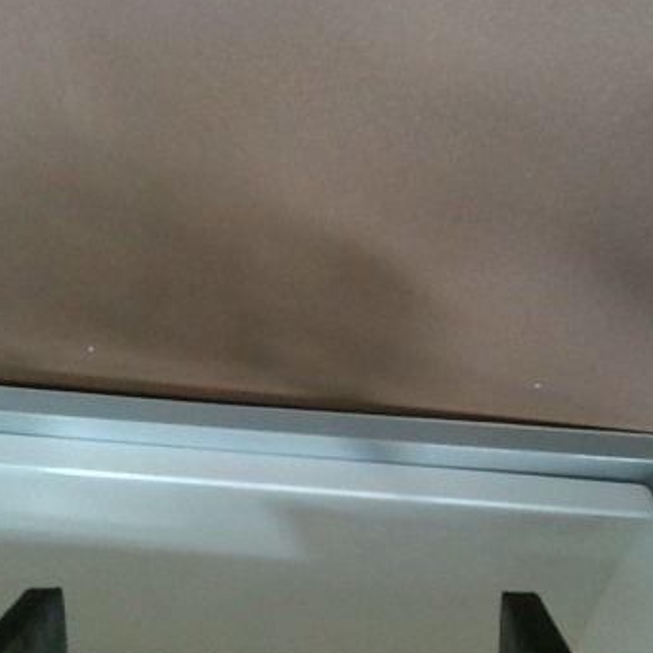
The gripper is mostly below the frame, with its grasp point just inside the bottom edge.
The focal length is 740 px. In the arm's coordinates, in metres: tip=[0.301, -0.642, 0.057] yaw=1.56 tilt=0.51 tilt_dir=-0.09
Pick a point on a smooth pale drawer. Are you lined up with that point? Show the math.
Smooth pale drawer: at (285, 554)
Going straight down, the gripper lands at: (284, 633)
Gap right in the image ≈ -0.005 m
Gap up in the image ≈ -0.022 m (measured parallel to the ground, though from here the point appears above the landing spot)
Image right, in the arm's axes = (cos(yaw), sin(yaw)) = (cos(1.56), sin(1.56)) = (0.011, 1.000)
Image up, in the arm's axes = (-sin(yaw), cos(yaw)) = (-1.000, 0.011)
Move = gap right × image right + gap up × image up = -0.005 × (0.011, 1.000) + (-0.022) × (-1.000, 0.011) = (0.022, -0.005) m
Target = tip + move = (0.301, -0.642) + (0.022, -0.005) = (0.323, -0.647) m
Distance to move = √(0.022² + (-0.005)²) = 0.023 m
Lined up (within 0.02 m)? 0.023 ≥ 0.02, so no
